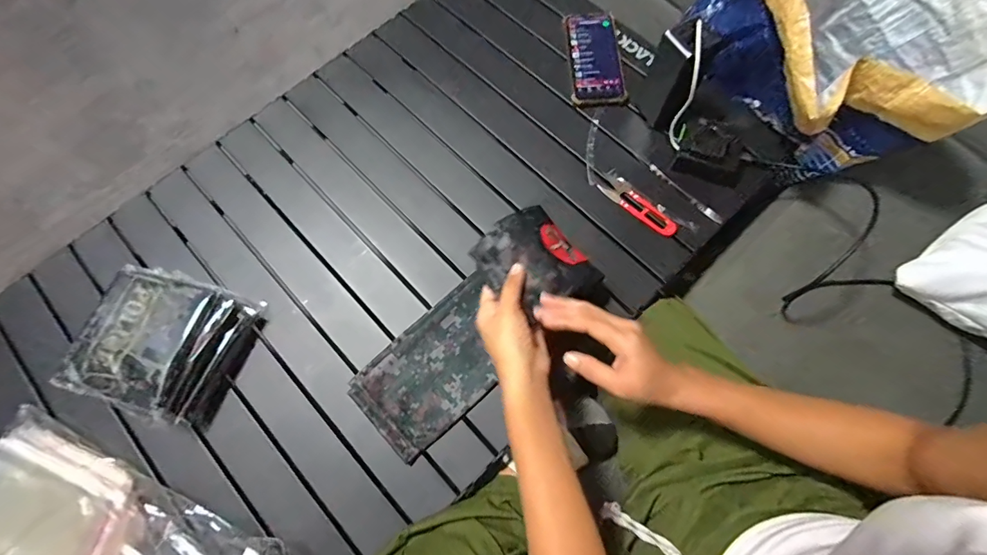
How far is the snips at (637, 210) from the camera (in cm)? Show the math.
Edge pixels: (605, 178), (677, 232)
Real span across the line of sight ~ 11.9 cm
Span in pixels = sqrt((677 - 605)**2 + (232 - 178)**2) = 90 px
Focal length ~ 430 px
Depth = focal length * real span / span in pixels = 430 * 11.9 / 90 = 56.9 cm
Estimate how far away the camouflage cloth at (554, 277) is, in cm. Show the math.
Edge pixels: (493, 227), (594, 390)
Real span across the line of sight ~ 21.2 cm
Span in pixels = sqrt((594 - 493)**2 + (390 - 227)**2) = 192 px
Depth = focal length * real span / span in pixels = 430 * 21.2 / 192 = 47.5 cm
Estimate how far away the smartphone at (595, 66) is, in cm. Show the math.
Edge pixels: (591, 13), (600, 106)
Real span across the line of sight ~ 14.1 cm
Span in pixels = sqrt((600 - 591)**2 + (106 - 13)**2) = 93 px
Depth = focal length * real span / span in pixels = 430 * 14.1 / 93 = 65.2 cm
